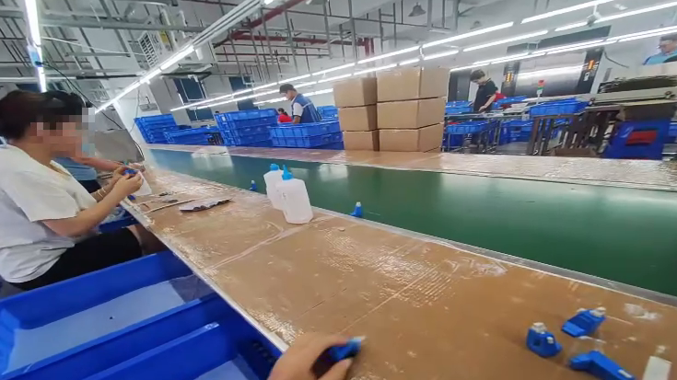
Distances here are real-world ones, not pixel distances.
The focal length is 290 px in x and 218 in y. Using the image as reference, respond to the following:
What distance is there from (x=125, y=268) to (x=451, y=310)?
1.037 m

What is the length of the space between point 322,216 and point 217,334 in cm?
45.9

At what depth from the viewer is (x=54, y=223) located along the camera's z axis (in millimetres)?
927

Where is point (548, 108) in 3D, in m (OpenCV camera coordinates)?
(2.364, -1.188, 3.650)

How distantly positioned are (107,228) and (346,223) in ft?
4.387

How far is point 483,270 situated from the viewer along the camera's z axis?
19.40 inches

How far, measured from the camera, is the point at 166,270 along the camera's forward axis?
3.201 ft

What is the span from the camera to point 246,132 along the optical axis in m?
3.478

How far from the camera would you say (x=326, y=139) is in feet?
8.918

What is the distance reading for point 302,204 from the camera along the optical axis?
0.794 metres

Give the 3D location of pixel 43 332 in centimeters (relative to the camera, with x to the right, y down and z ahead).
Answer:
(-84.8, 53.6, 73.4)

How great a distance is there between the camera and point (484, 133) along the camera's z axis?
171.70 inches

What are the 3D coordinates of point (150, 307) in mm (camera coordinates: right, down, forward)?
(-587, 484, 830)

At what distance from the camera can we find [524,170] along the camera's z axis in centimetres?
122.2

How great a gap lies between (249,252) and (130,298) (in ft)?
1.953

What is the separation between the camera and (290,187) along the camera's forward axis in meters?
0.774

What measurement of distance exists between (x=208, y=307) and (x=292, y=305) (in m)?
0.336

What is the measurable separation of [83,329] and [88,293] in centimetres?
15.9
